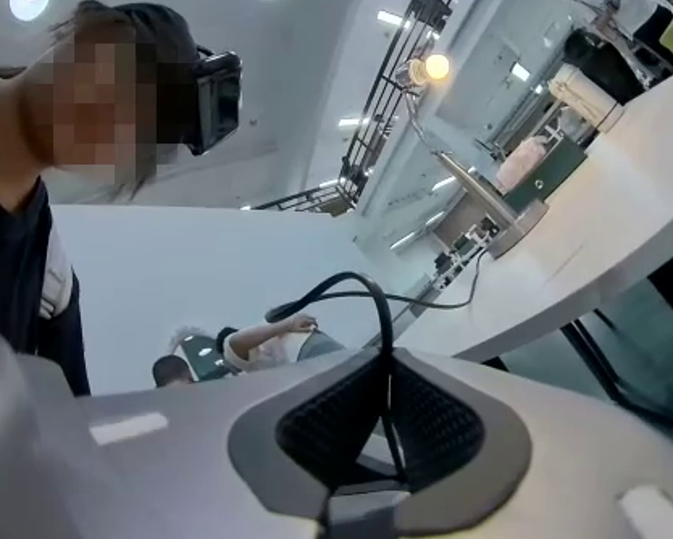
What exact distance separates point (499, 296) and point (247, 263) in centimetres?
208.9

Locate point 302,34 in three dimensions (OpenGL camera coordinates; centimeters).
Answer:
(-86.2, 416.7, -330.2)

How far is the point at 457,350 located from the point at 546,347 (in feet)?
4.96

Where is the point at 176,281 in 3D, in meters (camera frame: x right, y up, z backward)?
(-1.236, -0.123, -1.823)

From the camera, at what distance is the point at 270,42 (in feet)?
10.94

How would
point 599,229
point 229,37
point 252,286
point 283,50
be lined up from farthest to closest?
point 283,50 > point 229,37 > point 252,286 > point 599,229

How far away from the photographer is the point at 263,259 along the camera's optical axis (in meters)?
2.15

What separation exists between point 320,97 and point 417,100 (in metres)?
2.47

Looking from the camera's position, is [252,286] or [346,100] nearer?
[252,286]

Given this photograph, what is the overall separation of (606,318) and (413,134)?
3183mm

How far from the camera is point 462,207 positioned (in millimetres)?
6467

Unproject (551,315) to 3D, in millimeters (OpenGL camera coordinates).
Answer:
(115, -30, -103)

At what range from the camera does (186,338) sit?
5.453ft

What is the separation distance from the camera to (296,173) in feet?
20.69

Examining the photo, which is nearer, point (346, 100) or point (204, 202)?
point (346, 100)

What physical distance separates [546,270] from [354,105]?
653.4cm

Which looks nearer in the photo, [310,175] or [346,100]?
[346,100]

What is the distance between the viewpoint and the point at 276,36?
3.26m

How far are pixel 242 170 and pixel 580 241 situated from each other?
6765 millimetres

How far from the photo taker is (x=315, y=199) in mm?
5051

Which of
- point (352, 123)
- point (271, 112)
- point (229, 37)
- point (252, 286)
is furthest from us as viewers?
point (352, 123)

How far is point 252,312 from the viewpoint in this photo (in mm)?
1893

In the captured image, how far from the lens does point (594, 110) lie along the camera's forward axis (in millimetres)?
258
